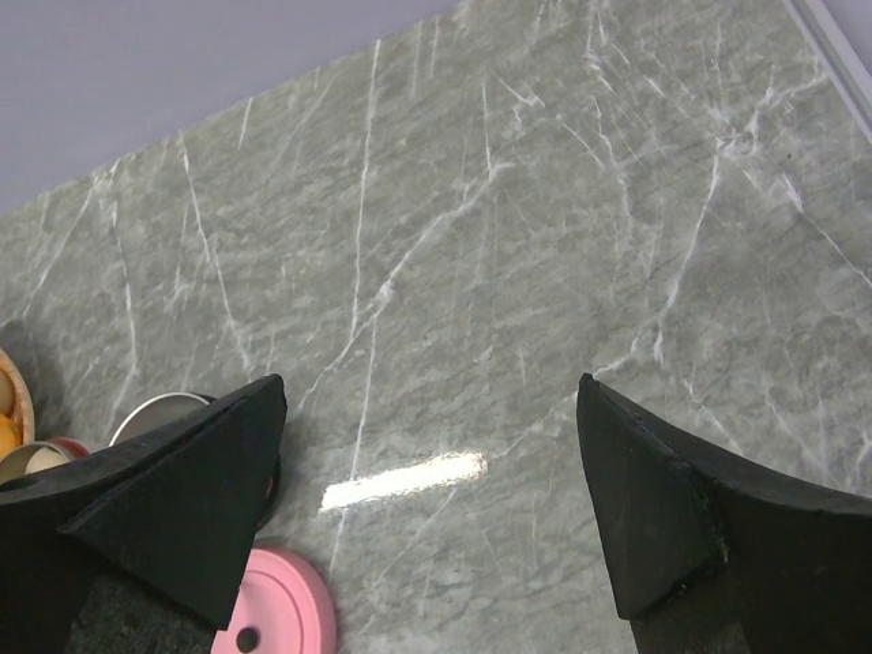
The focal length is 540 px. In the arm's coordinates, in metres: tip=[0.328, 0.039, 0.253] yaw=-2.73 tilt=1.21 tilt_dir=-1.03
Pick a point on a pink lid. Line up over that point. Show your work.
Pink lid: pixel (282, 613)
Spot straight below the gripper: (556, 456)
Offset right in the picture ≈ -0.194 m
Offset up in the picture ≈ -0.107 m
Picture right, in the arm's axes = (cos(yaw), sin(yaw)) = (cos(-2.73), sin(-2.73)) = (-0.916, -0.400)
Picture up, in the arm's axes = (-sin(yaw), cos(yaw)) = (0.400, -0.916)
Move = offset right · picture right + offset up · picture up = -0.194 · (-0.916, -0.400) + (-0.107) · (0.400, -0.916) = (0.135, 0.176) m
New position = tip + move = (0.328, 0.039) + (0.135, 0.176) = (0.463, 0.215) m
Length of the move = √(0.135² + 0.176²) = 0.222 m
Lined up before the move (within 0.02 m)? 0.222 ≥ 0.02, so no
